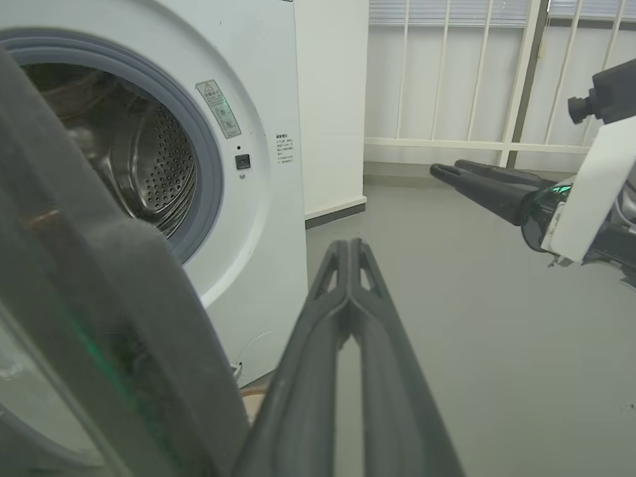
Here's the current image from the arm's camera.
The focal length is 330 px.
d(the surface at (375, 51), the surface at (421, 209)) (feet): 3.0
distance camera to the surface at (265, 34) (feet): 1.5
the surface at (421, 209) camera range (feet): 4.9
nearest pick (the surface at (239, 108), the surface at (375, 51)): surface at (239, 108)
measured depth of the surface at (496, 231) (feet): 4.2
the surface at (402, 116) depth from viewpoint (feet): 6.1
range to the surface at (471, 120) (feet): 5.6
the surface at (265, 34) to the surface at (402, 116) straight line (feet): 5.2
